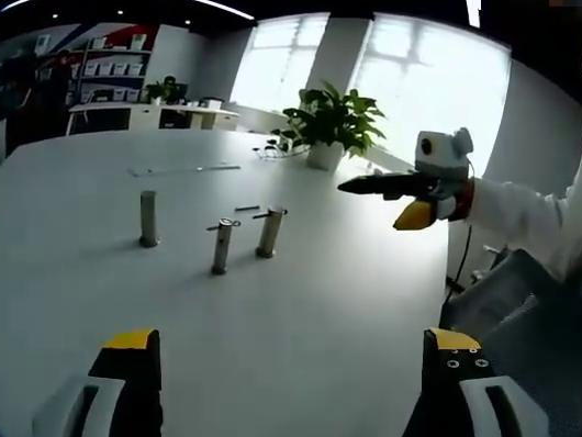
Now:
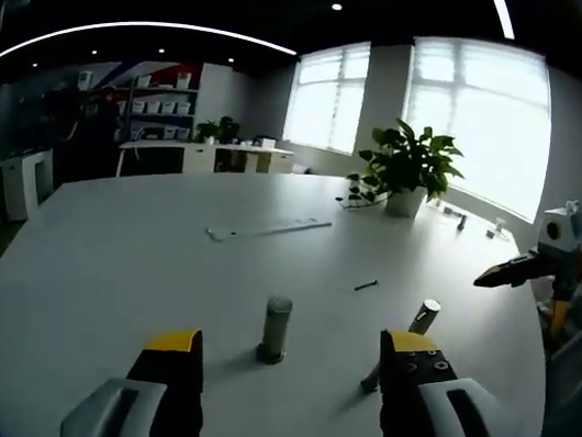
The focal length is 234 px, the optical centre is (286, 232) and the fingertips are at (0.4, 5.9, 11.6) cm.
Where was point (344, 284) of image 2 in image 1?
[229, 206]
